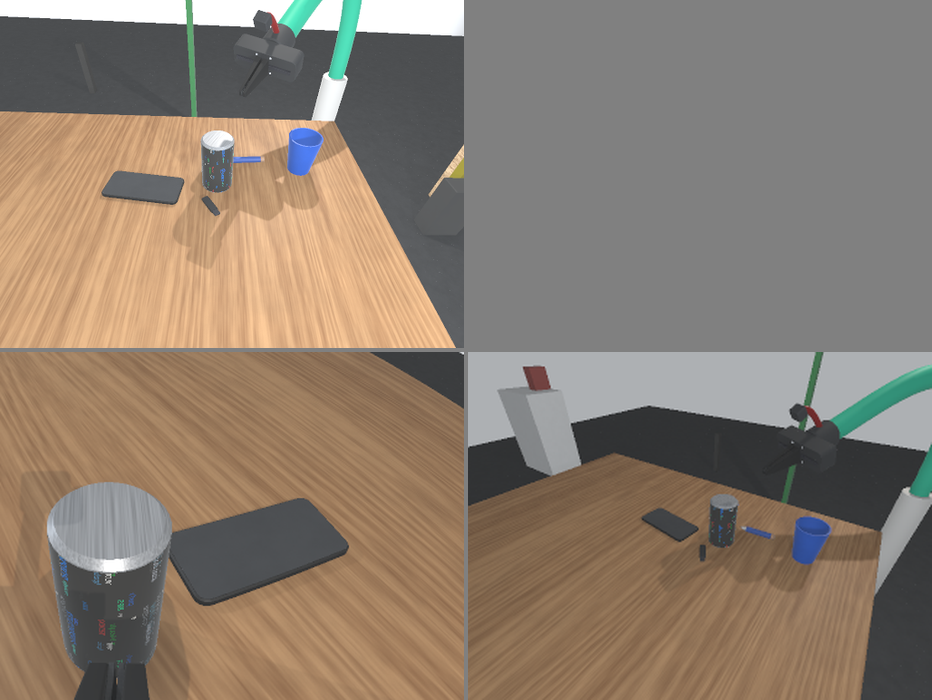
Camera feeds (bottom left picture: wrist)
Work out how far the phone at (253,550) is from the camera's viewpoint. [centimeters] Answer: 39.2 centimeters.
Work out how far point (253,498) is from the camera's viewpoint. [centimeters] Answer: 45.5 centimeters.
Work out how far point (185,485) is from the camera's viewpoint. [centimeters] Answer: 45.2 centimeters.
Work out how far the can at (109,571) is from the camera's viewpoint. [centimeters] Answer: 20.9 centimeters.
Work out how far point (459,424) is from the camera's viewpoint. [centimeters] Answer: 69.1 centimeters.
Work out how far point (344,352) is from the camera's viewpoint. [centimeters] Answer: 82.5 centimeters.
